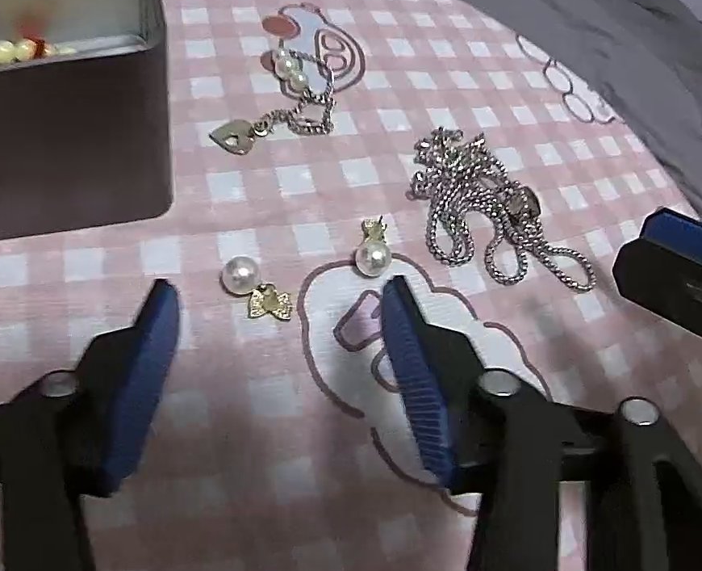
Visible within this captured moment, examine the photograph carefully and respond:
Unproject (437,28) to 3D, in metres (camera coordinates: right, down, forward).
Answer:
(0.049, -0.132, 0.236)

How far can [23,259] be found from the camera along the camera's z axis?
5.05 inches

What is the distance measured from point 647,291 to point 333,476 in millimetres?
98

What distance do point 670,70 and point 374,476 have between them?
0.903 meters

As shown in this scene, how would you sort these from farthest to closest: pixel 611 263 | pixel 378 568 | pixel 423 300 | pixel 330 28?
pixel 330 28 → pixel 611 263 → pixel 423 300 → pixel 378 568

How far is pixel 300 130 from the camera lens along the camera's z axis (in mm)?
178

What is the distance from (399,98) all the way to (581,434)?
6.43 inches

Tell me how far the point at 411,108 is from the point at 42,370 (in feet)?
0.556

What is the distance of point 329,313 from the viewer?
15.0 cm

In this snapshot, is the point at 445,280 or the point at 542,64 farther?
the point at 542,64

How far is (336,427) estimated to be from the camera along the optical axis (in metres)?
0.136

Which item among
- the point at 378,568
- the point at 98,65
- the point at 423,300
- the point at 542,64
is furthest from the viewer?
the point at 542,64

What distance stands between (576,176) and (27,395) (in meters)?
0.219

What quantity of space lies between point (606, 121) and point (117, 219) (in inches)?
9.60

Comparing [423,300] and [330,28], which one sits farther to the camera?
[330,28]

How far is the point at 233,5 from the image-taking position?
201 millimetres

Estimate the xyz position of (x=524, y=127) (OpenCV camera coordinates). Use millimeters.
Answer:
(82, -69, 215)

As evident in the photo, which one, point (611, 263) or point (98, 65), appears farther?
point (611, 263)

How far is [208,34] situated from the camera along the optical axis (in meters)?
0.189

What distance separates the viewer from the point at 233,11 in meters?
0.199

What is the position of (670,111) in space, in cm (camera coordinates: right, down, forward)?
(52.5, -23.5, 64.7)

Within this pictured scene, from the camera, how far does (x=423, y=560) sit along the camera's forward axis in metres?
0.125

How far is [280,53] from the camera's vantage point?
0.635 ft
